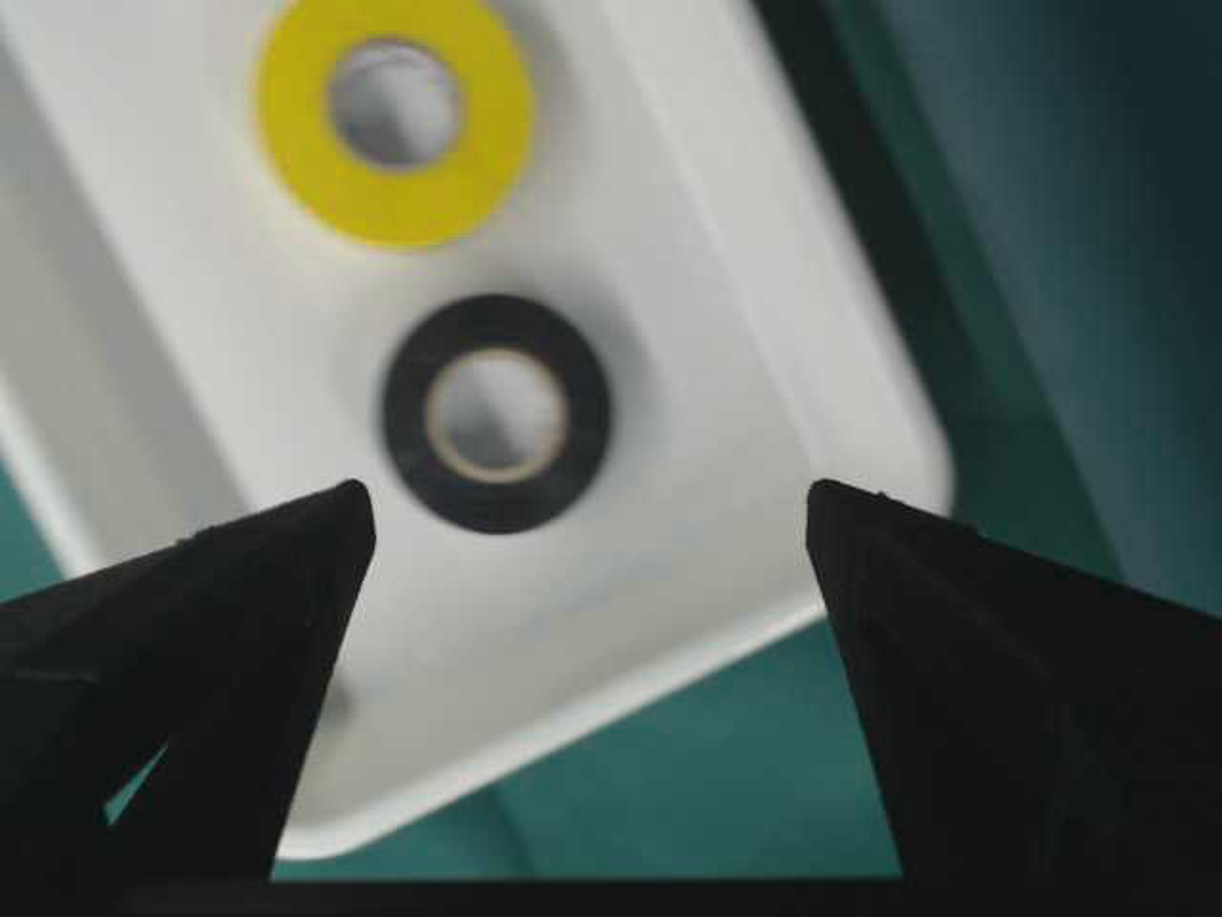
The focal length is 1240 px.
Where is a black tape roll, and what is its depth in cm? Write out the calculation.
Location: (482, 323)
Edges: (414, 330), (580, 496)
Span in pixels = sqrt((580 - 414)^2 + (496 - 330)^2) = 235 px
Actual span ≈ 6.4 cm
Distance from the camera = focal length * actual span / span in pixels = 1240 * 6.4 / 235 = 33.8 cm
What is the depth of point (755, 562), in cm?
36.1
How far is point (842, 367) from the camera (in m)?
0.339
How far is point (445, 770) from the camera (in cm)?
31.1
